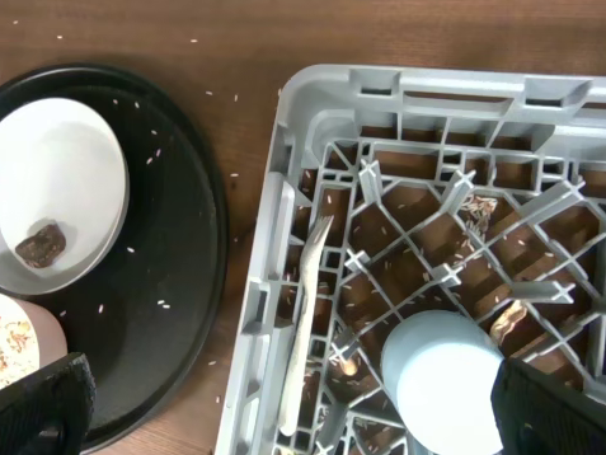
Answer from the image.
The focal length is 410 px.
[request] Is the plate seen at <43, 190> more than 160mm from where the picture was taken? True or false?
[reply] true
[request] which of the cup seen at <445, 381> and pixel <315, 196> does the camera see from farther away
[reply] pixel <315, 196>
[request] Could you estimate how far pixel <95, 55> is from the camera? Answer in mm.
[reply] ~415mm
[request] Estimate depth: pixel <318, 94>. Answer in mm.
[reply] ~266mm
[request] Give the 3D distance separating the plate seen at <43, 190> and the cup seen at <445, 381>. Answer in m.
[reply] ~0.395m
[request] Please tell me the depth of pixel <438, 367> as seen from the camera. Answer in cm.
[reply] ~20.5cm
